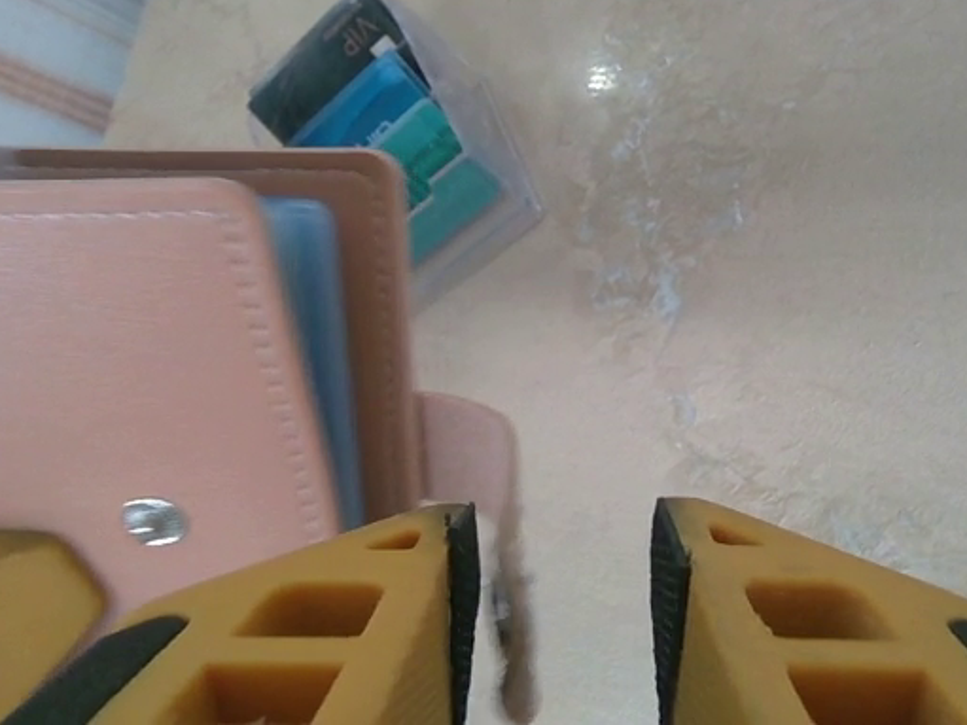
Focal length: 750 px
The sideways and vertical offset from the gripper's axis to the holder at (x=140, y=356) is 54mm to the left and 20mm up.
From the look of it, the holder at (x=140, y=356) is 93mm from the camera.
